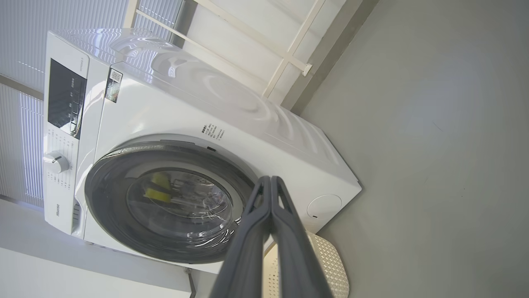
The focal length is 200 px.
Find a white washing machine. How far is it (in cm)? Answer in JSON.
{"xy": [166, 139], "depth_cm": 43.5}
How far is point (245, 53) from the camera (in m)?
1.10
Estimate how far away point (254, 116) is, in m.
0.56
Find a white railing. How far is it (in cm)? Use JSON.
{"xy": [283, 53], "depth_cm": 106.8}
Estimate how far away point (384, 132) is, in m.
0.62
